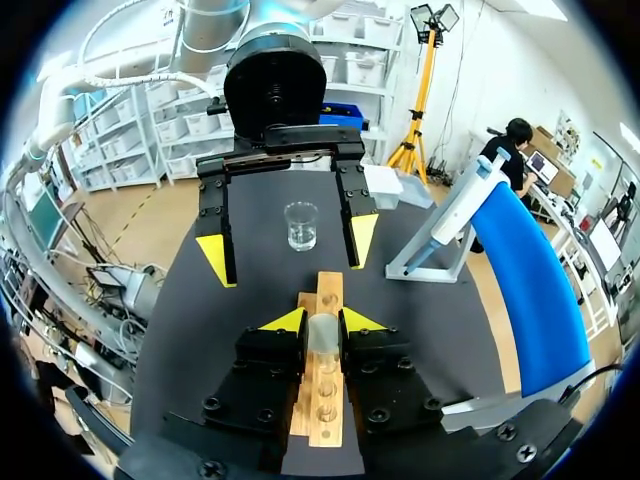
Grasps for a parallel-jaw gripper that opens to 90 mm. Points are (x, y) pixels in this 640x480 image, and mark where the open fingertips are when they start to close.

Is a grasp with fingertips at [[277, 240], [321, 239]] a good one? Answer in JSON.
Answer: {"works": false, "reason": "slips"}

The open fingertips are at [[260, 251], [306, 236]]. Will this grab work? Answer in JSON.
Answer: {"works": false, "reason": "finger_hits_object"}

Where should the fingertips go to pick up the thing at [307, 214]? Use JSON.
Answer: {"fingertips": [[280, 225], [322, 223]]}

